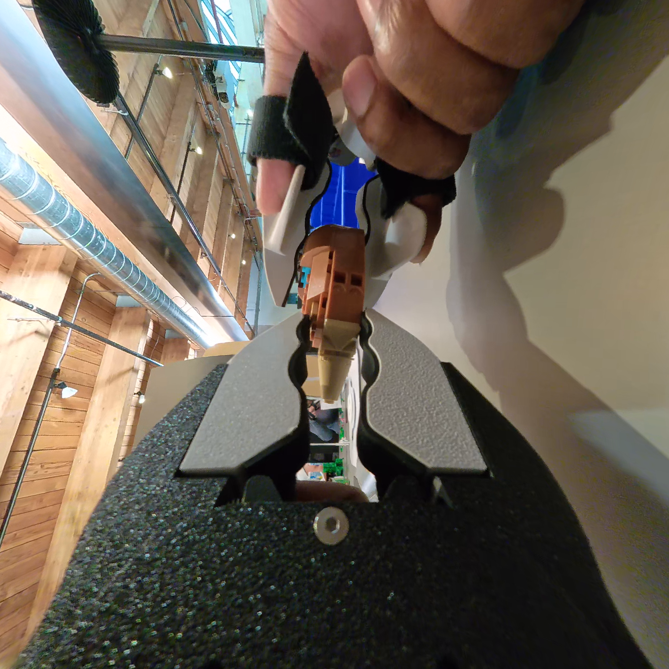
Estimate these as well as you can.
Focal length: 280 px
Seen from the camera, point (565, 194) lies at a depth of 10.1 cm.
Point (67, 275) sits 245.6 cm from the camera.
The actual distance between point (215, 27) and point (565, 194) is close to 754.9 cm.
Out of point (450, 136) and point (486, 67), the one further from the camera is point (450, 136).
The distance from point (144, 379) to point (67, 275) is 216.6 cm.
